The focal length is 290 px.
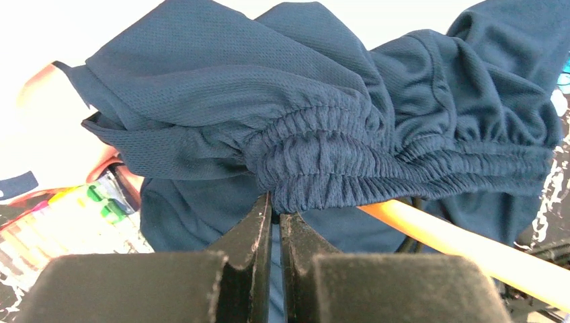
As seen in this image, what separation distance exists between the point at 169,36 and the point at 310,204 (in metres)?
0.10

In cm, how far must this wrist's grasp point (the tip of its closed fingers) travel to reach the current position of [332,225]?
9.0

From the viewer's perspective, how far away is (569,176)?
14.93 inches

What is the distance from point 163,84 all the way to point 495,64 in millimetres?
226

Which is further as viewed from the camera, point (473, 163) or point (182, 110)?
point (473, 163)

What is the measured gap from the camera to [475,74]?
0.18 meters

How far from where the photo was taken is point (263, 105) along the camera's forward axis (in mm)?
131

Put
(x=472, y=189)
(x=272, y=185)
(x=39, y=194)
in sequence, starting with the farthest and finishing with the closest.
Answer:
(x=39, y=194) > (x=472, y=189) > (x=272, y=185)

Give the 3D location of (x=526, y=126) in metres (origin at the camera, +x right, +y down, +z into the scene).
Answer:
(0.182, -0.028, 0.211)

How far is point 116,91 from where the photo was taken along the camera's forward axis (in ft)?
0.42

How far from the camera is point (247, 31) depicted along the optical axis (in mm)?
142

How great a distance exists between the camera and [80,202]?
0.21 m

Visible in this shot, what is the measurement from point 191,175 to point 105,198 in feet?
0.37

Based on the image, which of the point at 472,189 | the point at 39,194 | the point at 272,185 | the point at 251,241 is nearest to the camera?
the point at 251,241

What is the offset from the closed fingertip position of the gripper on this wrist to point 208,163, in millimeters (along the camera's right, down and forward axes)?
(-33, -18, -5)

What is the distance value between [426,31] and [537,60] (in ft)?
0.37

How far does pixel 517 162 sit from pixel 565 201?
296 mm

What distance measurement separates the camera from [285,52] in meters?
0.14

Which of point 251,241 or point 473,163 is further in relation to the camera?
point 473,163

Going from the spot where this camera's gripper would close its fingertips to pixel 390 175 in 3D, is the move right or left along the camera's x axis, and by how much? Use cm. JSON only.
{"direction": "right", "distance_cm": 5.7}

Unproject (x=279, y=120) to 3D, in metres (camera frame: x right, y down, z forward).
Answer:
(0.000, -0.020, 0.131)

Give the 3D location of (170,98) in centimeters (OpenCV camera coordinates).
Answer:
(-4.8, -2.9, 12.8)

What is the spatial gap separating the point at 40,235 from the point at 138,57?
0.530 ft

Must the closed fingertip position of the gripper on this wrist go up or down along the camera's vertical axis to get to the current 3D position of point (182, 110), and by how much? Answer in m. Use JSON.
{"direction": "up", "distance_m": 0.042}

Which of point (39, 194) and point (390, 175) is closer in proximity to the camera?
point (390, 175)

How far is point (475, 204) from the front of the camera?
30.3 cm

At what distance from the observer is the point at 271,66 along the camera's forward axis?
0.14 metres
